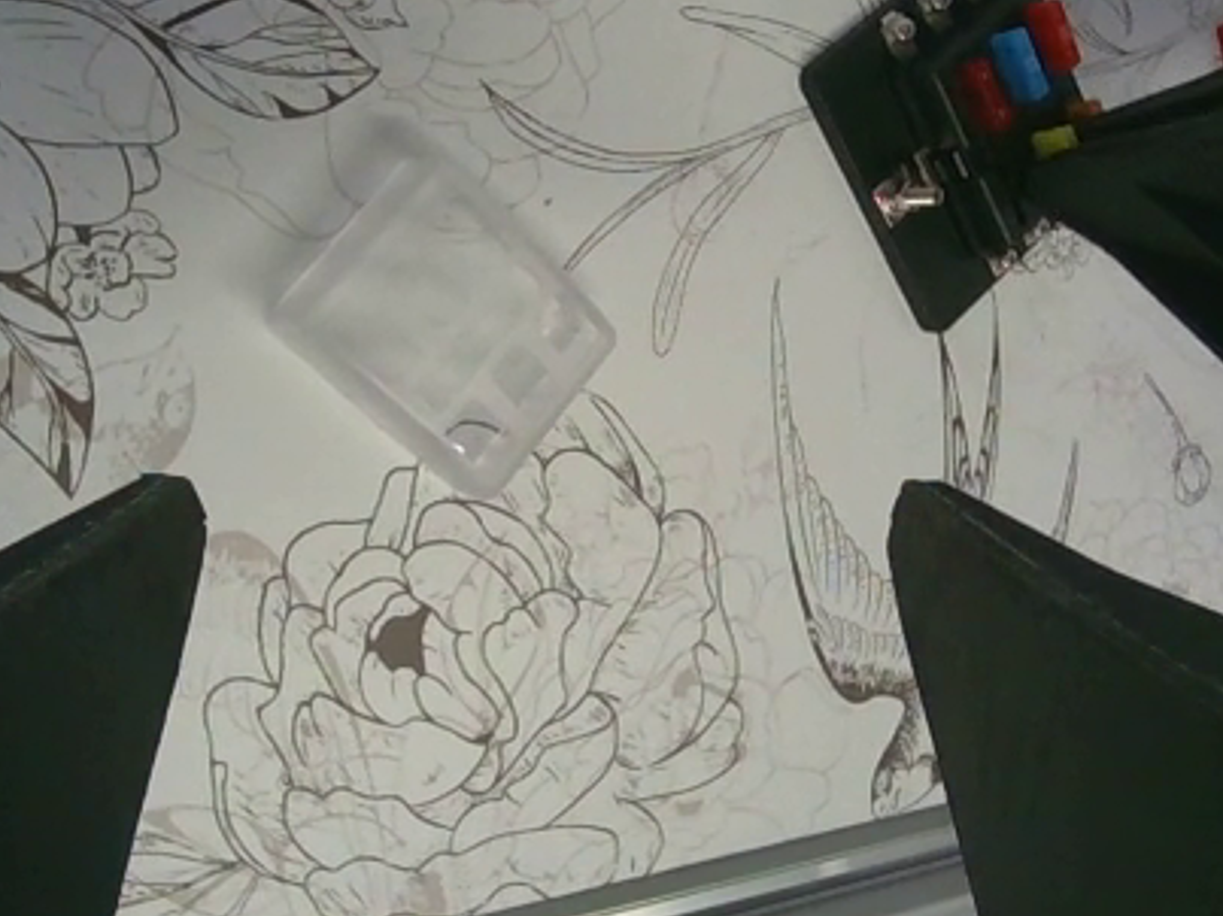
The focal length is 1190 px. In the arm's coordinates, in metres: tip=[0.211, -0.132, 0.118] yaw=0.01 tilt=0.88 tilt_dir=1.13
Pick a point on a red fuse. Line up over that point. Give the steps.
Red fuse: pixel (1051, 28)
Spot straight below the gripper: (275, 394)
Error right in the image ≈ 0.198 m
Error up in the image ≈ 0.086 m
Image right, in the arm's axes = (cos(yaw), sin(yaw)) = (cos(0.01), sin(0.01)) = (1.000, 0.010)
Image up, in the arm's axes = (-sin(yaw), cos(yaw)) = (-0.010, 1.000)
Move = error right · image right + error up · image up = 0.198 · (1.000, 0.010) + 0.086 · (-0.010, 1.000) = (0.197, 0.088) m
New position = tip + move = (0.211, -0.132) + (0.197, 0.088) = (0.408, -0.044) m
Distance to move = √(0.197² + 0.088²) = 0.216 m
Already lined up (within 0.02 m)? 0.216 ≥ 0.02, so no
